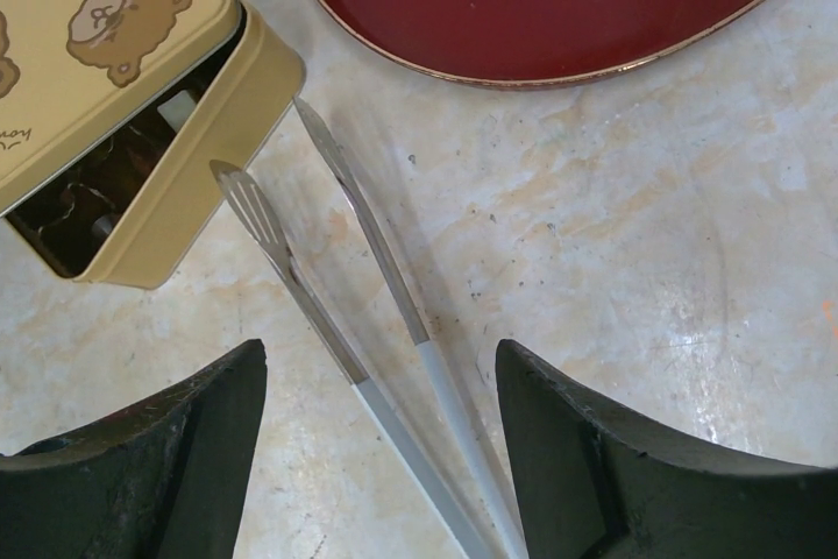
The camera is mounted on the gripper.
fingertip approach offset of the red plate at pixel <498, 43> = 18.7 centimetres
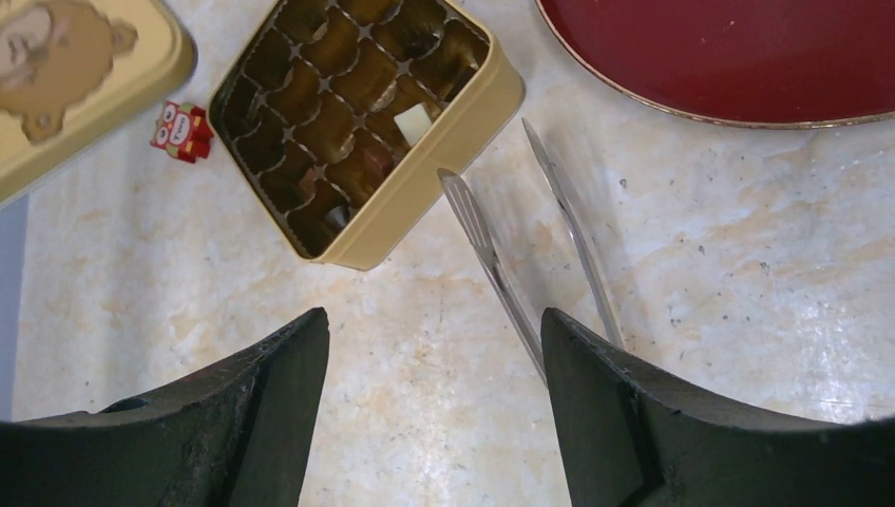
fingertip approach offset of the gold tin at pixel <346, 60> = 22.1 centimetres
